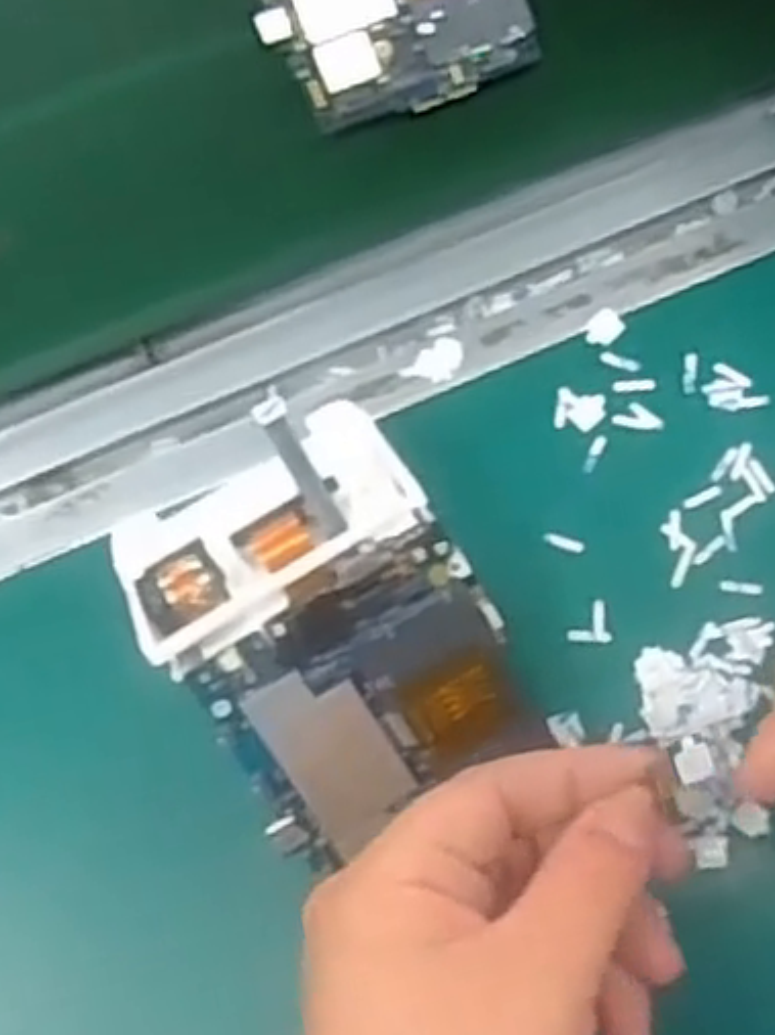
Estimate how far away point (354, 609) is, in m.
0.336
